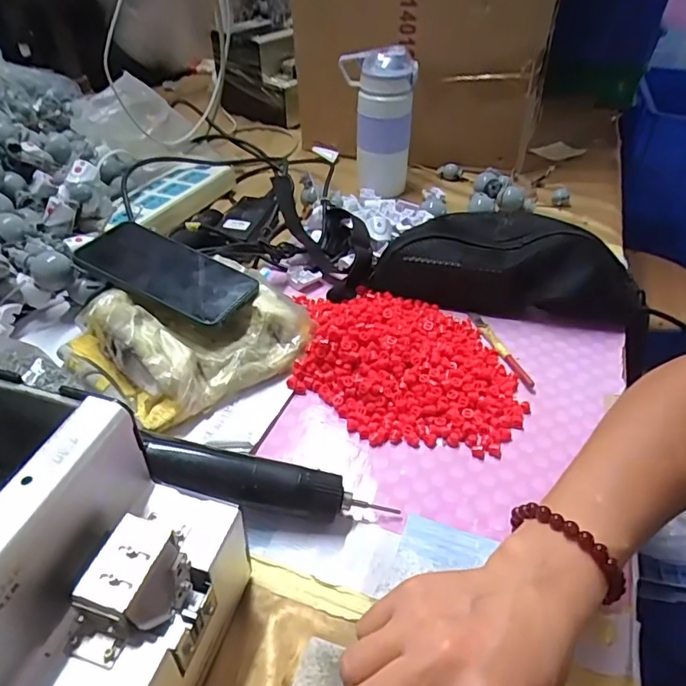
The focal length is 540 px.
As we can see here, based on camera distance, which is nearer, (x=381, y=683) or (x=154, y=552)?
(x=381, y=683)

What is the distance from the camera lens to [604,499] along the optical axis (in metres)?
0.285

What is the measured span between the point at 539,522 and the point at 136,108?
923 mm

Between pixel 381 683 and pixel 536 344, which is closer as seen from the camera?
pixel 381 683

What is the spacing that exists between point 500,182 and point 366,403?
20.95 inches

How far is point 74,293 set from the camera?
0.585 meters

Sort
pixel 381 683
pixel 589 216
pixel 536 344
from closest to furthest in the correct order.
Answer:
pixel 381 683 → pixel 536 344 → pixel 589 216

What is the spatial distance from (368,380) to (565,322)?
9.66 inches

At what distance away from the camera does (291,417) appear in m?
0.464

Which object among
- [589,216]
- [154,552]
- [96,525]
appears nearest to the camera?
[154,552]

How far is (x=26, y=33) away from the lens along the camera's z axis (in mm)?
1426

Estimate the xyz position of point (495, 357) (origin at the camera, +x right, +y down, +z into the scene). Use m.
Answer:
(0.146, 0.014, 0.519)

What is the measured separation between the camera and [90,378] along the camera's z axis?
0.469m

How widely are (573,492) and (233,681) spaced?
21.7cm

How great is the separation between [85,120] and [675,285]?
48.46 inches

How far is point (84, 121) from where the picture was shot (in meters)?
0.854

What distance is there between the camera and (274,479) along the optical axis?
1.218 ft

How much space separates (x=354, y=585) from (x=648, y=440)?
7.82 inches

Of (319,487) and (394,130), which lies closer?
(319,487)

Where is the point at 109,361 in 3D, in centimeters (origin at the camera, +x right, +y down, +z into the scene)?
(-20.3, 1.6, 46.9)

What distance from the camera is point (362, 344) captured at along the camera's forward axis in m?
0.501

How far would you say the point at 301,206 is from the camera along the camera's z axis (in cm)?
81.3

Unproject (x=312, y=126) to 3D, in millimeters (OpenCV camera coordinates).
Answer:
(-59, -418, 1047)
